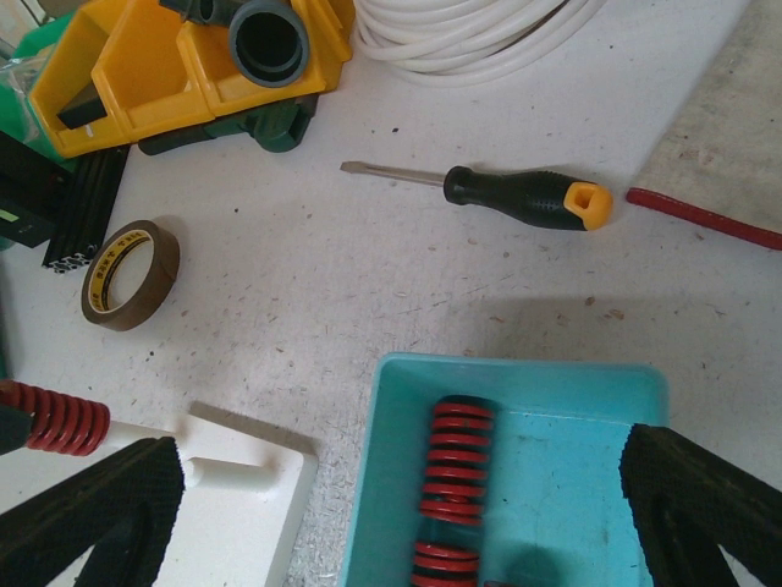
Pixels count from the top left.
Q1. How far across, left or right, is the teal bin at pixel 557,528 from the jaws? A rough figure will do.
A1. 7 centimetres to the right

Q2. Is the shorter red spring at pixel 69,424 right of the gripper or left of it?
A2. left

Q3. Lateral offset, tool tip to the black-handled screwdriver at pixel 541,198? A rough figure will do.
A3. 8 centimetres to the right

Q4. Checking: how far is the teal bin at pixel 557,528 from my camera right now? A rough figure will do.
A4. 21 centimetres

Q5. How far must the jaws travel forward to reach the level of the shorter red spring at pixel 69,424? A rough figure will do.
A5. 10 centimetres

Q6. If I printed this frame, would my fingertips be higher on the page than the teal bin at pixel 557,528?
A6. yes

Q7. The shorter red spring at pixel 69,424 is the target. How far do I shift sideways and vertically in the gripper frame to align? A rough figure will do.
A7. 15 centimetres to the left, 8 centimetres down

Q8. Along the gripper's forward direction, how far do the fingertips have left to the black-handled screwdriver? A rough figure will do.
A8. 18 centimetres

